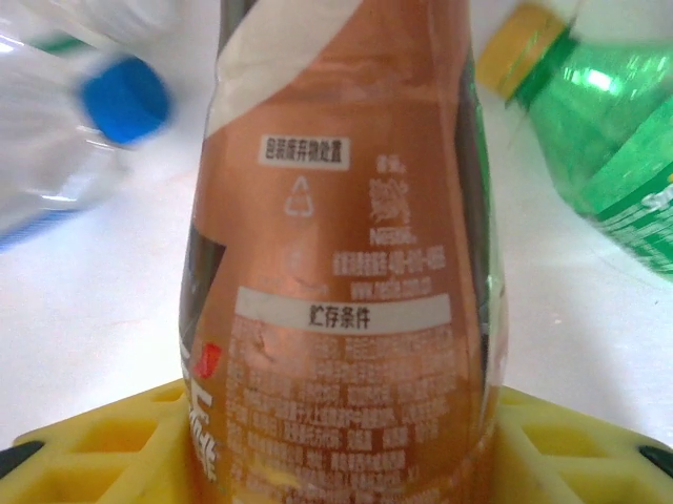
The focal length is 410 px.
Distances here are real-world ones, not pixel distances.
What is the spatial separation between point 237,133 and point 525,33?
0.365 ft

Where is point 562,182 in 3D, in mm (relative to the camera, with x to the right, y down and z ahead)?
(76, -23, 137)

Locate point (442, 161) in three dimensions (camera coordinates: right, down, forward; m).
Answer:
(0.016, -0.013, 0.061)

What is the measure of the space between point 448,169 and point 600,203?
9.1cm

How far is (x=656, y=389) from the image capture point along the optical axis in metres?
0.181

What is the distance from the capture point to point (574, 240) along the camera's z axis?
0.172 meters

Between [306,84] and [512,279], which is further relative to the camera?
[512,279]

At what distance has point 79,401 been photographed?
0.821 feet

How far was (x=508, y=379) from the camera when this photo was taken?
0.636 ft

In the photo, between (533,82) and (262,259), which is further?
(533,82)

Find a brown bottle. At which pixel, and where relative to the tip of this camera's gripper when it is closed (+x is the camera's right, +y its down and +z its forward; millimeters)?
[337, 210], offset (-1, -39, -37)

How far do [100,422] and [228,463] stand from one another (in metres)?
0.027

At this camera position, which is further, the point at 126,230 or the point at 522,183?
the point at 126,230

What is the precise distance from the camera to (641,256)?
129mm

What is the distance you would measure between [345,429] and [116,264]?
20.2cm

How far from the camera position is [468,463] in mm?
62

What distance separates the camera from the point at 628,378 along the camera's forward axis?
18.2 centimetres

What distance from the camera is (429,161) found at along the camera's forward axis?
6.0 cm
